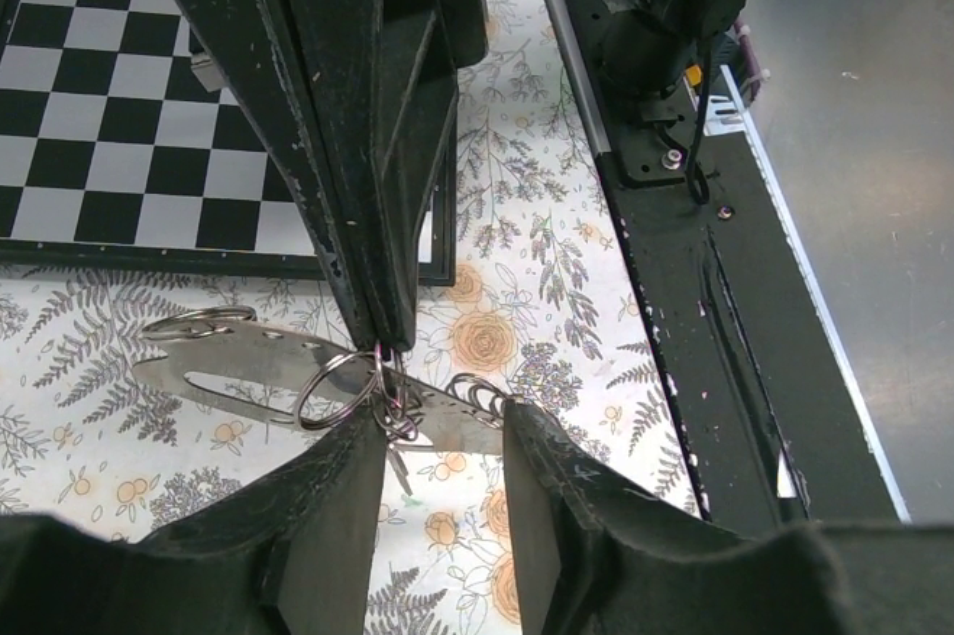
the chessboard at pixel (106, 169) left/right from fingers:
Left: 212 mm
fingertips to the chessboard along approach axis:
247 mm
